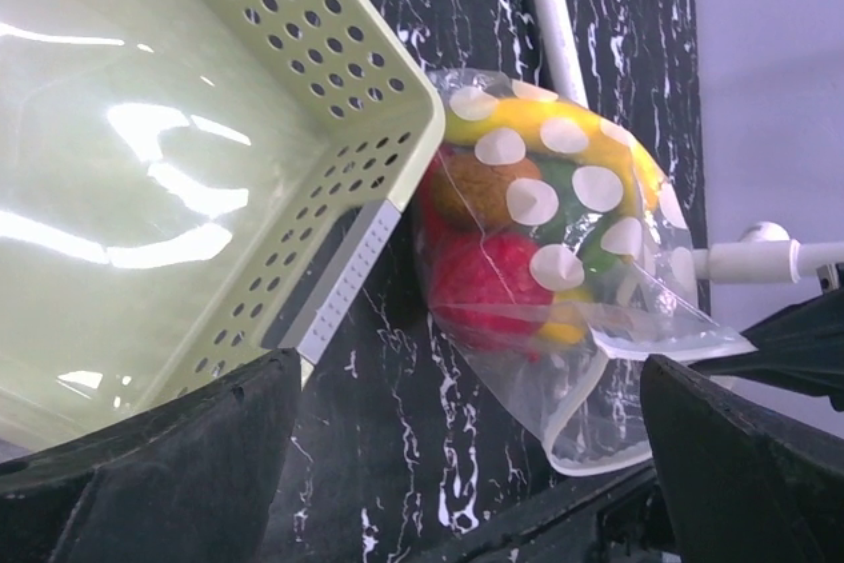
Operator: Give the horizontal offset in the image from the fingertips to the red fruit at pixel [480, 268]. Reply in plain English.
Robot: 0.2 in right to line up with the red fruit at pixel [480, 268].
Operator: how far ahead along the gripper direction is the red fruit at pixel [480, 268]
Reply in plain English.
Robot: 5.0 in.
